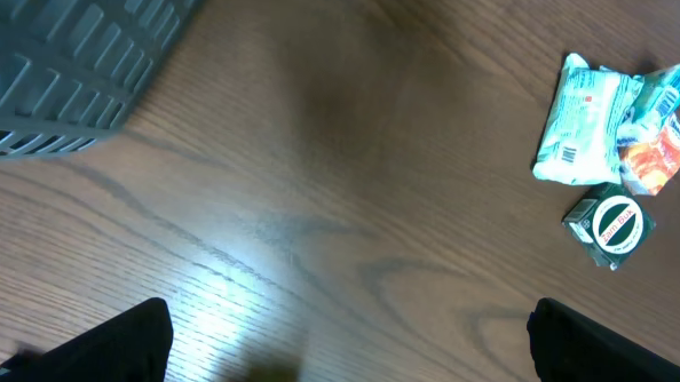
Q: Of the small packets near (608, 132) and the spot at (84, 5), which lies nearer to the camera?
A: The spot at (84, 5)
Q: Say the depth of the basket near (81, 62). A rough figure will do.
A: About 20cm
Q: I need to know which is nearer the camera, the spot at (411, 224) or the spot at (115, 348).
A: The spot at (115, 348)
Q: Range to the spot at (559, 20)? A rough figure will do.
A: About 36cm
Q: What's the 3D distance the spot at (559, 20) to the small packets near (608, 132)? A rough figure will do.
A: About 12cm
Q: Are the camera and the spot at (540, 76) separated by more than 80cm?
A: No
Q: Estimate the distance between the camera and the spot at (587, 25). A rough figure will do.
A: About 37cm
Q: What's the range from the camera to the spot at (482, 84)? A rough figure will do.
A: About 35cm
